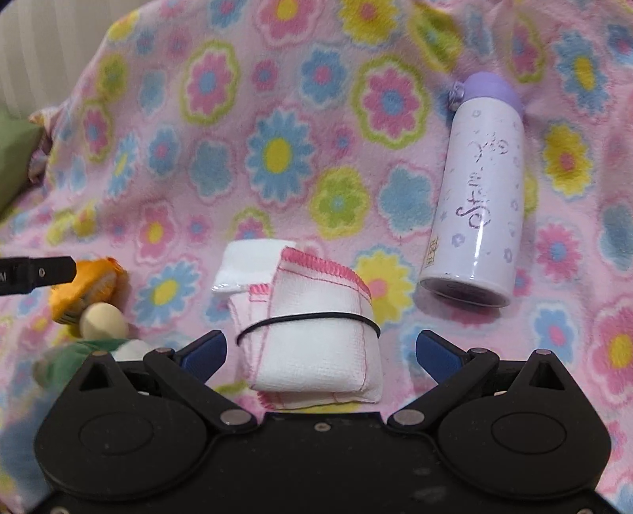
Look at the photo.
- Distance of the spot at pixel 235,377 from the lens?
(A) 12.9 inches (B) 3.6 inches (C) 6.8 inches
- C
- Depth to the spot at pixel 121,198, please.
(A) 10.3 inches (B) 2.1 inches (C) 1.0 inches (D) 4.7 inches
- A
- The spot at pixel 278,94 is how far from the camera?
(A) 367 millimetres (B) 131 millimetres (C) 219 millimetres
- C
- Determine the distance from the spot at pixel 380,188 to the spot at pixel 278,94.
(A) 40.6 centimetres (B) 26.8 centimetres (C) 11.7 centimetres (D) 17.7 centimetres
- C
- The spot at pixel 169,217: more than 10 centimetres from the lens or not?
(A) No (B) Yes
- B
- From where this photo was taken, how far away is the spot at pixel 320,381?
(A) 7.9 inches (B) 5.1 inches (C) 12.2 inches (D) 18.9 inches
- B
